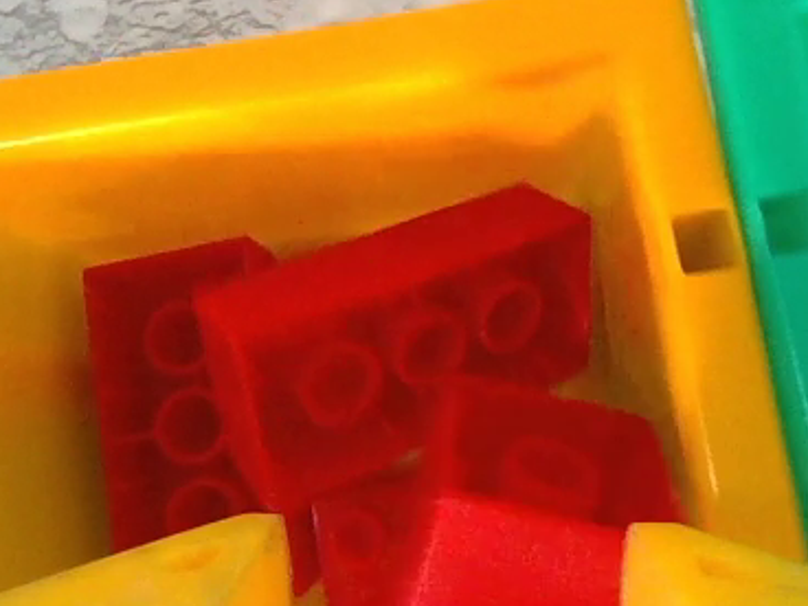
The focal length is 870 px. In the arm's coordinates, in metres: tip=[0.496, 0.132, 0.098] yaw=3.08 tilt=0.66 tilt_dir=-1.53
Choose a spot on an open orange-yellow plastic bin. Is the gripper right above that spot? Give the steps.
Open orange-yellow plastic bin: pixel (255, 104)
Going straight down, the gripper lands at: (469, 544)
Offset right in the picture ≈ -0.025 m
Offset up in the picture ≈ 0.054 m
Picture right, in the arm's axes = (cos(yaw), sin(yaw)) = (cos(3.08), sin(3.08)) = (-0.998, 0.062)
Picture up, in the arm's axes = (-sin(yaw), cos(yaw)) = (-0.062, -0.998)
Move = offset right · picture right + offset up · picture up = -0.025 · (-0.998, 0.062) + 0.054 · (-0.062, -0.998) = (0.022, -0.055) m
Goal = tip + move = (0.496, 0.132) + (0.022, -0.055) = (0.518, 0.077) m
Length of the move = √(0.022² + (-0.055)²) = 0.059 m
Lined up (within 0.02 m)? 0.059 ≥ 0.02, so no
